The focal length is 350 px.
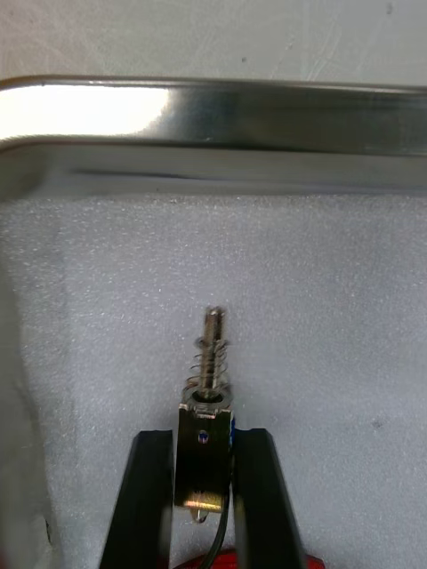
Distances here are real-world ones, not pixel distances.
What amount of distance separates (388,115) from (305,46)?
0.129 feet

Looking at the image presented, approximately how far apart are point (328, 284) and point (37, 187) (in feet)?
0.27

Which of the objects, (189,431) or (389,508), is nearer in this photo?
(189,431)

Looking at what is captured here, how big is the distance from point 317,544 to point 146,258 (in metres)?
0.12

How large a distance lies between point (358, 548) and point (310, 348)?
79mm

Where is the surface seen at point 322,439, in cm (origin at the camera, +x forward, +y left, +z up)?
(11.2, -3.8, -5.3)

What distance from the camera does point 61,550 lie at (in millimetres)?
118

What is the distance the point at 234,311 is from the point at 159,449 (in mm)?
42

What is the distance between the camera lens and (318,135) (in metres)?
0.07

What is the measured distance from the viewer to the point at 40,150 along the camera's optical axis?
0.225ft

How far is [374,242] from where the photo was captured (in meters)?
0.10

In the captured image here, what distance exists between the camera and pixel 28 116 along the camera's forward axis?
0.06m

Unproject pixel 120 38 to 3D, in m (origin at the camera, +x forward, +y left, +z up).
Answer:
(0.088, 0.021, 0.060)

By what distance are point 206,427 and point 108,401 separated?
0.111 ft

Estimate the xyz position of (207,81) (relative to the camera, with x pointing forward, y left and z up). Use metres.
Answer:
(0.063, 0.000, 0.035)

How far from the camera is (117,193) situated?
0.09 meters

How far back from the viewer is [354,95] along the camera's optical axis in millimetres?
63

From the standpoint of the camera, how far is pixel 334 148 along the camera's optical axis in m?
0.07

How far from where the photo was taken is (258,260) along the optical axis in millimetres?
99
